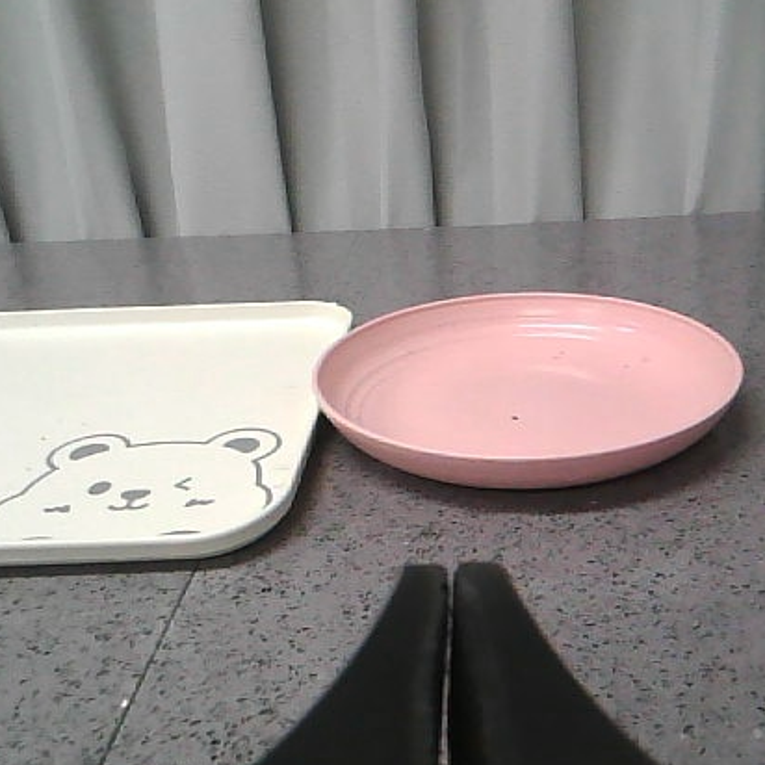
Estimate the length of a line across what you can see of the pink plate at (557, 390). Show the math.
True size ~ 18.5 cm
Opposite edges: (316, 390), (736, 390)
Size in the image = 736 - 316 = 420 px
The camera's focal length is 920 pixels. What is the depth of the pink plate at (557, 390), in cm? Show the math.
Depth = focal length * true size / size in the image = 920 * 18.5 / 420 = 40.5 cm
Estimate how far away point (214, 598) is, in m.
0.319
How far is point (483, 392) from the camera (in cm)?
45.0
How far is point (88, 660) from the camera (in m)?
0.295
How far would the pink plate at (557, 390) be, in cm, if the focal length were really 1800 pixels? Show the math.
Depth = focal length * true size / size in the image = 1800 * 18.5 / 420 = 79.3 cm
